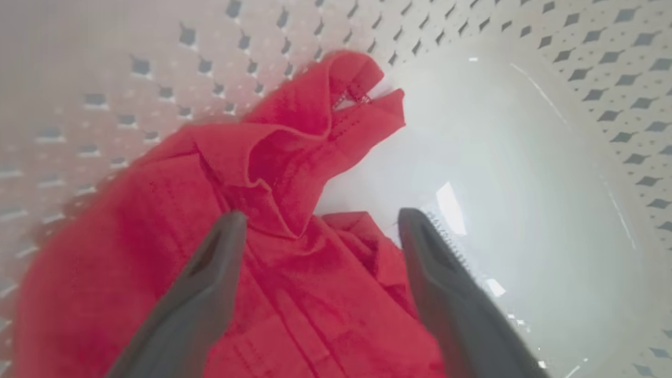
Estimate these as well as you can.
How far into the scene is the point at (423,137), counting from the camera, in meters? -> 0.229 meters
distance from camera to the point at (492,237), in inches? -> 9.2 inches
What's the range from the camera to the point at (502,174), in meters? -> 0.233 meters
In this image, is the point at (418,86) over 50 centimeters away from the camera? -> no
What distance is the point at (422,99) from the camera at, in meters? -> 0.226 meters
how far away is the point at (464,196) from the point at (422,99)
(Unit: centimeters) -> 6.4 centimeters
